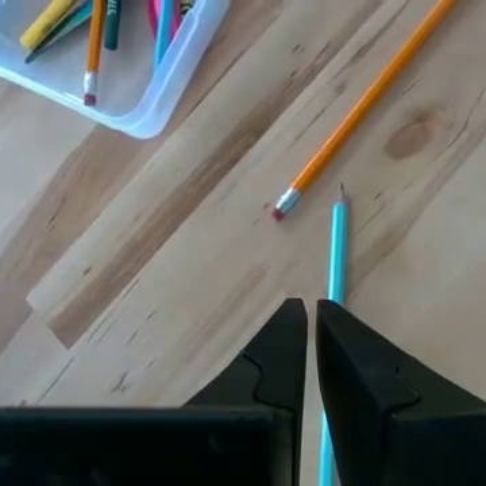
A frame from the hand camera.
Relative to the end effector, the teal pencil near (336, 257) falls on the right.
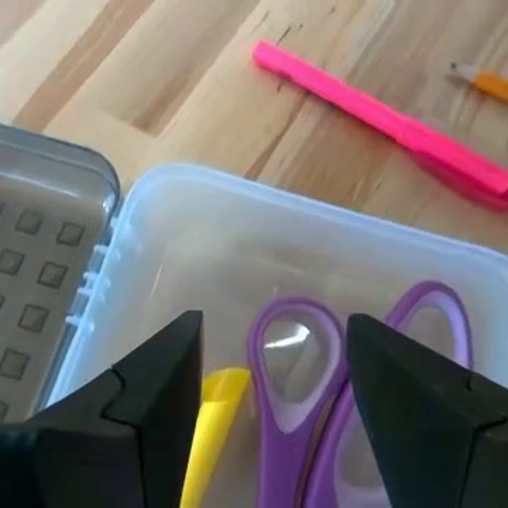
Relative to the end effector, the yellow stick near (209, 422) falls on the left.
